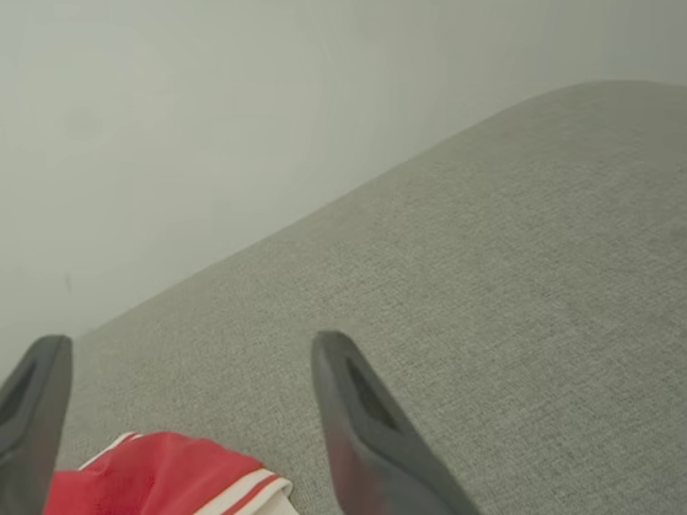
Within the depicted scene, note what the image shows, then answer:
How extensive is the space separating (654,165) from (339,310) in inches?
6.76

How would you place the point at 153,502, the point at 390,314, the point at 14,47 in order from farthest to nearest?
the point at 14,47
the point at 390,314
the point at 153,502

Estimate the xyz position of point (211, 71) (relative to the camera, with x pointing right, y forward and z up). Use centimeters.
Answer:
(-12.1, 56.2, 17.1)

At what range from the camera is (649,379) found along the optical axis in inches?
8.66

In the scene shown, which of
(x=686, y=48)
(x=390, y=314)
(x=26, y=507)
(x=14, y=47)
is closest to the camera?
(x=26, y=507)

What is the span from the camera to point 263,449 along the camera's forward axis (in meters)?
0.24

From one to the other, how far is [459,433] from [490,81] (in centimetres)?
48.7

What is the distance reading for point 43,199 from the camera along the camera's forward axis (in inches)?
21.61

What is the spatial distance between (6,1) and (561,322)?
507 mm

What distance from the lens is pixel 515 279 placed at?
29.0cm

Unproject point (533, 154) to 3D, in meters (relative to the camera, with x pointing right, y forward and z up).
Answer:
(0.112, 0.404, 0.061)

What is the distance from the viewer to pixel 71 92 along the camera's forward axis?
1.738 ft

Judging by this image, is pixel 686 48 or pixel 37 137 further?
pixel 686 48

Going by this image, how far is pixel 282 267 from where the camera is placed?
391 mm

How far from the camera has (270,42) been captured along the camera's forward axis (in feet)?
1.87

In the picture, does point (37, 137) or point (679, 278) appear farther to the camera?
point (37, 137)

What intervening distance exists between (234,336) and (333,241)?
101 mm

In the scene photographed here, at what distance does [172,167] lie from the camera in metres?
0.58

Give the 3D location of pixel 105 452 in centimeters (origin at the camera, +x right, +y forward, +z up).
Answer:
(-10.9, 25.6, -9.0)

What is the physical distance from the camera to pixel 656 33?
67.1 centimetres

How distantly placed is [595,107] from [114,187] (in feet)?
1.32

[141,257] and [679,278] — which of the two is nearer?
[679,278]

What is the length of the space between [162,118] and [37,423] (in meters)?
0.52
